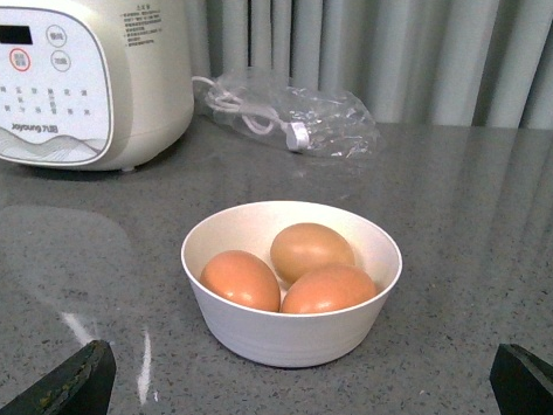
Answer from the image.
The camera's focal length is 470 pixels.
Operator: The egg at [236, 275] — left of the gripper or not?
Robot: Yes.
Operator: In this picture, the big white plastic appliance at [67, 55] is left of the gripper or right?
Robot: left
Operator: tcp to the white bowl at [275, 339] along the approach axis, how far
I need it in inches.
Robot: 3.6
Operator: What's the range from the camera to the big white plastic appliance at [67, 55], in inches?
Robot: 14.6
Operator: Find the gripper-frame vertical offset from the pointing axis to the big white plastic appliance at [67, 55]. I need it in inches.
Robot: up 0.8
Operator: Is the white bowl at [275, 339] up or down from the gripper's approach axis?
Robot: down
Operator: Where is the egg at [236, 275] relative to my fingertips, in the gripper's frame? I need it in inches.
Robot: left 0.7, down 2.4, forward 5.0
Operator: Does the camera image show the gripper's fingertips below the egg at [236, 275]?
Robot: Yes.
